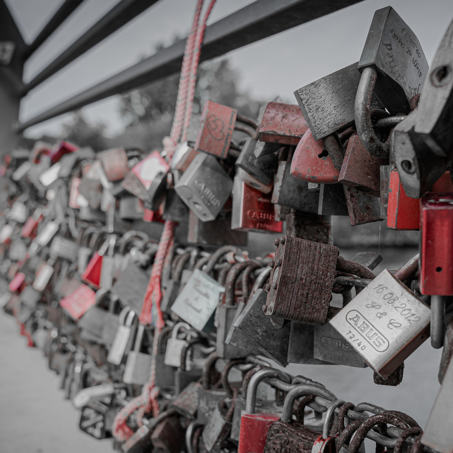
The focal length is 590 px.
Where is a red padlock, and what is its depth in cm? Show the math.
Position in the image: (440, 243)
Opposite edges: (437, 295), (442, 193)
Size in pixels = sqrt((442 - 437)^2 + (295 - 193)^2) = 102 px
True size ≈ 4.0 cm
Depth = focal length * true size / size in pixels = 590 * 4.0 / 102 = 23.1 cm
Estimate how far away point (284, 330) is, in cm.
33.4
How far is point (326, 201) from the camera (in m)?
0.320
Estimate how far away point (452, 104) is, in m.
0.220
